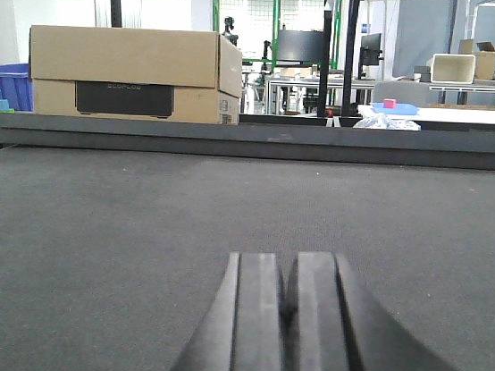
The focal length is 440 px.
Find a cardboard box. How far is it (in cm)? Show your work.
Position in the image: (118, 72)
Edge pixels: (31, 69), (240, 79)
Span in the image = sqrt((240 - 31)**2 + (79 - 69)**2) = 209 px
Physical span ~ 50.6 cm
Distance from the camera = focal length * physical span / span in the image = 440 * 50.6 / 209 = 106.5 cm
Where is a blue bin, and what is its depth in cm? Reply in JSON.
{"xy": [14, 83], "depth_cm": 171.5}
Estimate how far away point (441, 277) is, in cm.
50.0
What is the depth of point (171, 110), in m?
1.076
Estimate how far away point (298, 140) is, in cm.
102.7
